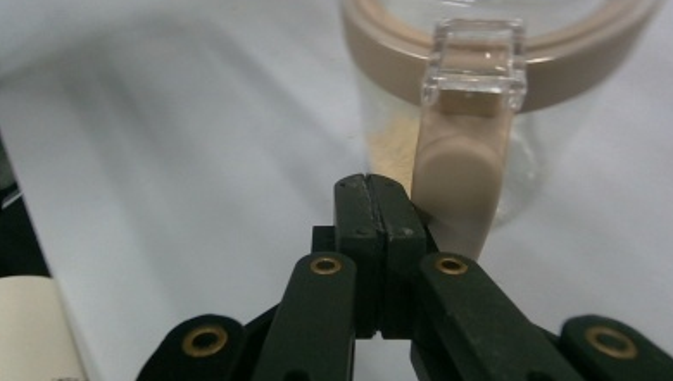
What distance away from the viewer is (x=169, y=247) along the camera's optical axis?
7.21 inches

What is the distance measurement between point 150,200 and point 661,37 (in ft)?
0.89

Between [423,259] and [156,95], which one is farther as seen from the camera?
[156,95]

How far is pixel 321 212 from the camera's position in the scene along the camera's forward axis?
17.5cm

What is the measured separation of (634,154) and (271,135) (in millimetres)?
168

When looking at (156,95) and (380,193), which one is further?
(156,95)

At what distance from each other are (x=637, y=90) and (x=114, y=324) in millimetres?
263

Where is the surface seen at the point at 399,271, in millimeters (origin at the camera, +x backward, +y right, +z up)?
(-76, 13, -16)

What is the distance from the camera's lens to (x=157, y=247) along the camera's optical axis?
18.4 centimetres

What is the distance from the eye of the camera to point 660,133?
0.16m

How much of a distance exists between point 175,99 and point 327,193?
0.12m

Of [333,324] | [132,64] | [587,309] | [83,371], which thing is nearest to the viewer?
[333,324]

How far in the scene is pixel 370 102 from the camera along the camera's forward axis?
20.0 centimetres

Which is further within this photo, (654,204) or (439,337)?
(654,204)

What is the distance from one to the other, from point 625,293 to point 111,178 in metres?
0.25

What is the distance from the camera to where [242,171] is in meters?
0.20

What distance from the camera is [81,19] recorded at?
0.29m

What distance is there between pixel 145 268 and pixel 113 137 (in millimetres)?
96

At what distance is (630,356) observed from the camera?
51mm

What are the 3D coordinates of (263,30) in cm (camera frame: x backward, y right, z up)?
(-24.7, -4.8, 10.7)

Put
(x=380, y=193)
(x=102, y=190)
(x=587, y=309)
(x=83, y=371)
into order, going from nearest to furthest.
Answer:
1. (x=380, y=193)
2. (x=587, y=309)
3. (x=83, y=371)
4. (x=102, y=190)

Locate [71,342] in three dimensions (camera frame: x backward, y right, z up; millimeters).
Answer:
(-167, -119, -68)

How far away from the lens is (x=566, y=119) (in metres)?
0.17
